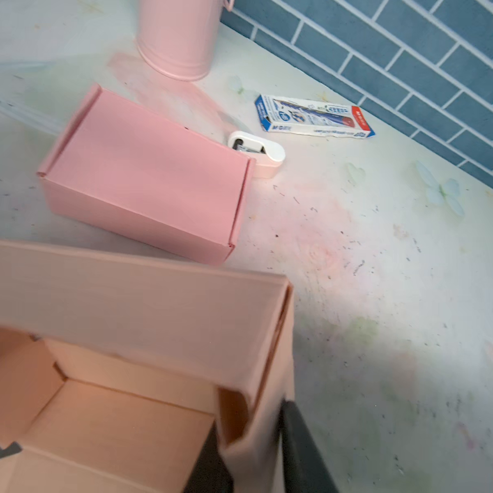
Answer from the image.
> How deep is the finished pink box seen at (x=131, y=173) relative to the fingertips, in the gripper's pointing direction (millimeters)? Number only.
172
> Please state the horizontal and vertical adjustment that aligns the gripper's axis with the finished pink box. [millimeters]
98 to the left, then 43 up
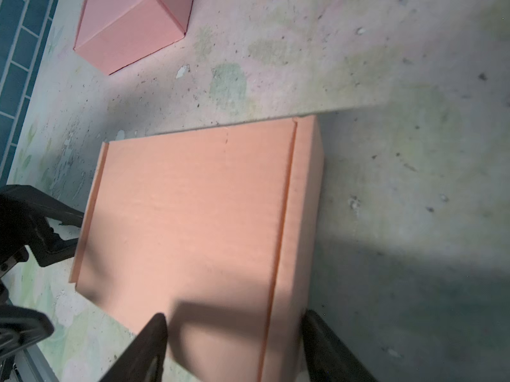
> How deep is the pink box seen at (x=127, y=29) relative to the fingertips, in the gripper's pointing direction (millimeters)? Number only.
200
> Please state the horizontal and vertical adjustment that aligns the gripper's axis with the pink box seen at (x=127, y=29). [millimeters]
99 to the left, then 132 up
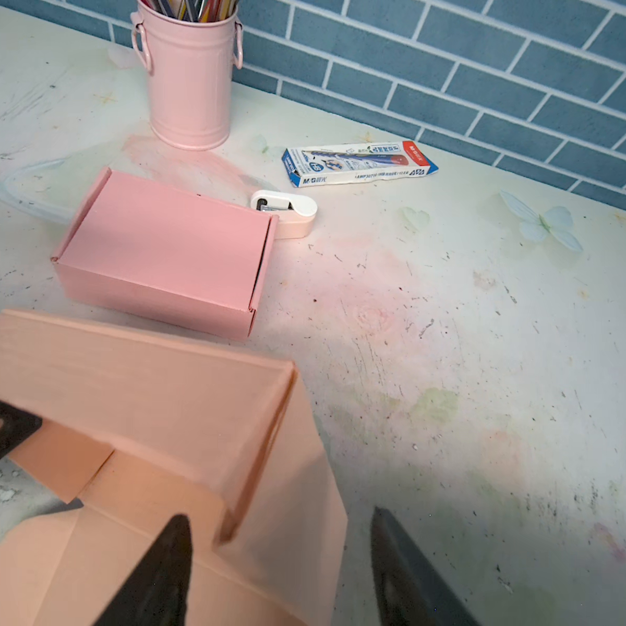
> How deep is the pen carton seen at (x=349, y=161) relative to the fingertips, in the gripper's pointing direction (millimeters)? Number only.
404
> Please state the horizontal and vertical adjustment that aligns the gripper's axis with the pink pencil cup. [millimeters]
79 to the left, then 153 up
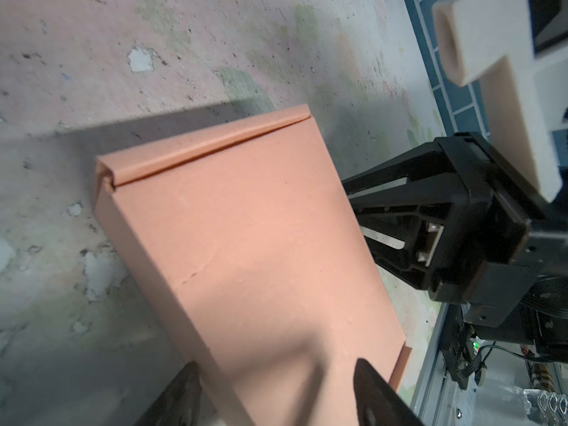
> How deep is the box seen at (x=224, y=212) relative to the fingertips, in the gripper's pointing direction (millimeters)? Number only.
19
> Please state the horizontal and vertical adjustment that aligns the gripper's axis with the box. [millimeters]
17 to the left, then 55 up
